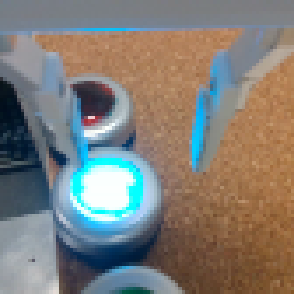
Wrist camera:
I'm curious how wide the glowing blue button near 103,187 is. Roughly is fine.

0.04 m.

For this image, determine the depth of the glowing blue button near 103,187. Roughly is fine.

0.21 m.

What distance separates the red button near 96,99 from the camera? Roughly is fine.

0.26 m.

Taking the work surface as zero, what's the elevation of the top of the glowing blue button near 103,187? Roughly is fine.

0.05 m.

